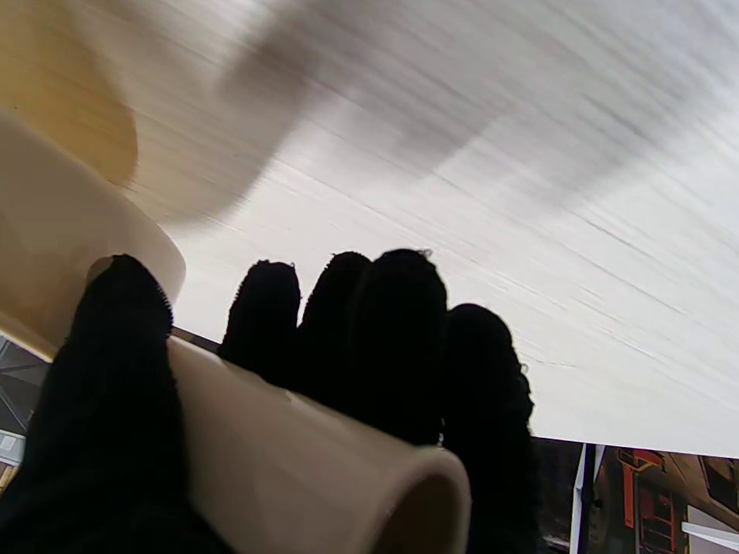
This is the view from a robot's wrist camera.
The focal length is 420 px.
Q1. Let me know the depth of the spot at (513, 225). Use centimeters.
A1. Roughly 17.9 cm

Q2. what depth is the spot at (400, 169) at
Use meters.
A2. Roughly 0.164 m

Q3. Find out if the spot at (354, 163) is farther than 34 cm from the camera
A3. No

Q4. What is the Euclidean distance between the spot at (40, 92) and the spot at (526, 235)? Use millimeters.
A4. Roughly 223 mm

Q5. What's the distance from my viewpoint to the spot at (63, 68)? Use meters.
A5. Roughly 0.155 m

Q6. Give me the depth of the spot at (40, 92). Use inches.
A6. Roughly 6.8 in

